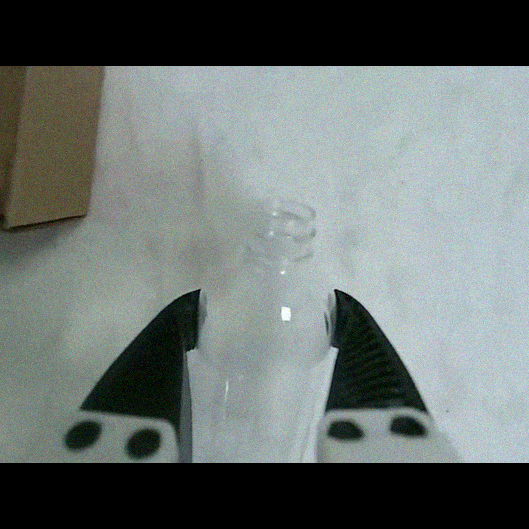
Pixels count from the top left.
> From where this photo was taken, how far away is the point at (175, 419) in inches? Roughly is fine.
3 inches or so.
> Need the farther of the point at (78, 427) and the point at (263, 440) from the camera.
The point at (263, 440) lies farther out.
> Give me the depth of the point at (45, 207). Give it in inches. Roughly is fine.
6 inches.
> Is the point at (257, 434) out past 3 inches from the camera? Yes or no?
yes
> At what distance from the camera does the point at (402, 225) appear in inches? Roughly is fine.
Roughly 7 inches.
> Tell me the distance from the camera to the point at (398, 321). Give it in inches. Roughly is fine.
7 inches or so.
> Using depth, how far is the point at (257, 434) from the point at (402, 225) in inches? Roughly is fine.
Just about 5 inches.
